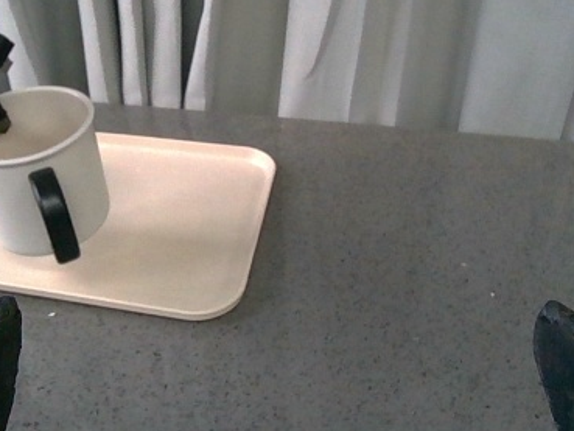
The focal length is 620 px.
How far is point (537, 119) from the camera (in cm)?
61.2
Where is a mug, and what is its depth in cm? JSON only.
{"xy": [35, 175], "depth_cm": 39.6}
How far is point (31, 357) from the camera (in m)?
0.401
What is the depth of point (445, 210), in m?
0.534
